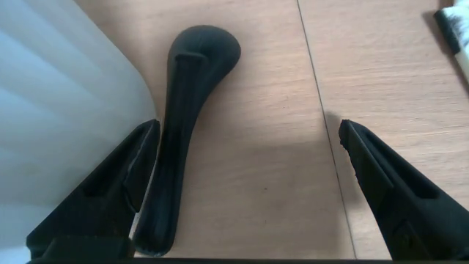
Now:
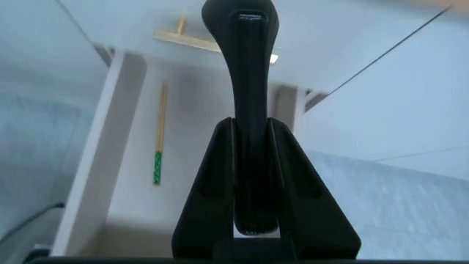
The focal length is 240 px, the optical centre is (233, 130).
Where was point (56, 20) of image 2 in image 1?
out of view
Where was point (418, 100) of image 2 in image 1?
out of view
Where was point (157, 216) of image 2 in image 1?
out of view
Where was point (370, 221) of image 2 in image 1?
out of view
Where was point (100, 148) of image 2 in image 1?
out of view
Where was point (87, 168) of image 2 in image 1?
out of view
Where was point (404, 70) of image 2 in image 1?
out of view
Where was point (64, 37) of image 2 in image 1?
out of view
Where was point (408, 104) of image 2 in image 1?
out of view
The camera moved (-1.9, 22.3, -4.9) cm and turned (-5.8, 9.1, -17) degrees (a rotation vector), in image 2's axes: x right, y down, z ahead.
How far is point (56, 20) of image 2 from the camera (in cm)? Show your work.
Same point in image 1: out of view, so can't triangulate
Estimated depth ≈ 29.9 cm
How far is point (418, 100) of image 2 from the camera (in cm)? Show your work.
Same point in image 1: out of view, so can't triangulate
Estimated depth ≈ 40.7 cm
